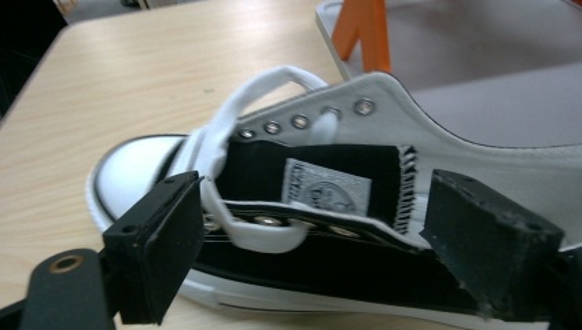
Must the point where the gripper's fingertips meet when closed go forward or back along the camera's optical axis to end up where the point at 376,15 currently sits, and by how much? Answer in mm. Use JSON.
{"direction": "forward", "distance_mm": 59}

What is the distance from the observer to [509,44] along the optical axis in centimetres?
24.4

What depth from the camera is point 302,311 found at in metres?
0.142

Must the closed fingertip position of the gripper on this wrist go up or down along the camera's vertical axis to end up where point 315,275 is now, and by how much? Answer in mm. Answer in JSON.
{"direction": "down", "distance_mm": 41}

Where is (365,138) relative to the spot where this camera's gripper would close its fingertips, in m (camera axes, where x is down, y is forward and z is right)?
(-0.018, 0.007, 0.021)

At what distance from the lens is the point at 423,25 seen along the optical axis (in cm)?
26.8

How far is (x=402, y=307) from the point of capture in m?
0.132

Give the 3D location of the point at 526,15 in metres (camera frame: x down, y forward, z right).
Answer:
(-0.135, 0.268, 0.213)

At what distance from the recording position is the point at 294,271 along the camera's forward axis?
132 mm

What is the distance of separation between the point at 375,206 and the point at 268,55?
0.201 meters

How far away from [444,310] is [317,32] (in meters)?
0.255

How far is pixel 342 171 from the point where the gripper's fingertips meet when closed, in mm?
12

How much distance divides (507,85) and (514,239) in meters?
0.202

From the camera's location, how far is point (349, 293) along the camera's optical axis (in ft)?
0.430

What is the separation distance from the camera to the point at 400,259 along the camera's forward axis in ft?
0.416

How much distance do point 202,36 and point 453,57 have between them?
0.769 ft

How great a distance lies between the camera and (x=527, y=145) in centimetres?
18.2

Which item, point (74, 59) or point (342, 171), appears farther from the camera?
point (74, 59)

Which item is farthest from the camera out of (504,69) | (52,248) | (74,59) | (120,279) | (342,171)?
(74,59)

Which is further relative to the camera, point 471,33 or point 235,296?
point 471,33

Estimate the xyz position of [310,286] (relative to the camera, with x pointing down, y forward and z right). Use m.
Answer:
(0.054, 0.132, 0.009)

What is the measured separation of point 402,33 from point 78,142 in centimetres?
27.6

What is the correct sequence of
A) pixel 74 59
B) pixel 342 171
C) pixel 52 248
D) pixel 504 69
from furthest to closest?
1. pixel 74 59
2. pixel 504 69
3. pixel 52 248
4. pixel 342 171

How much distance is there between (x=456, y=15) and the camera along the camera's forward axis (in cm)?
27.6

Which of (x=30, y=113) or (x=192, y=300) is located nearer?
(x=192, y=300)

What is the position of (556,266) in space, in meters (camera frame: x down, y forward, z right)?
(0.021, 0.061, 0.055)
